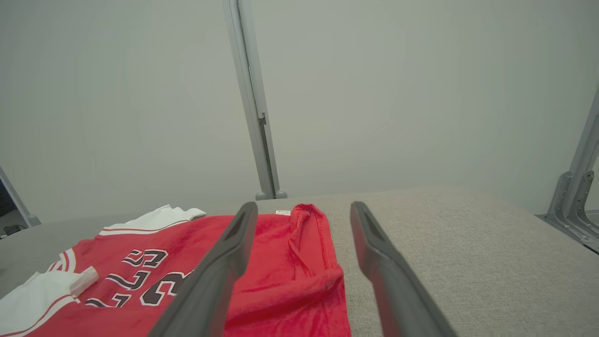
<question>how far away is the garment seen at x=280, y=262 from the camera in this shot
Answer in m.</question>
<answer>0.268 m</answer>
<question>How far away does the surface at x=478, y=45 sit from the point where this was shot in m?</question>
<answer>0.593 m</answer>
<question>From this vantage point, how far off is the surface at x=325, y=322 in m?</question>
<answer>0.189 m</answer>
<question>In terms of depth, which comes first from the camera: the surface at x=130, y=138 or the surface at x=123, y=267?</question>
<answer>the surface at x=123, y=267</answer>
<question>I need to know which of the surface at x=405, y=112 and the surface at x=180, y=212 is farther from the camera.</question>
<answer>the surface at x=405, y=112</answer>
<question>How far does the camera sit from the surface at x=199, y=138 in m?</question>
<answer>0.733 m</answer>
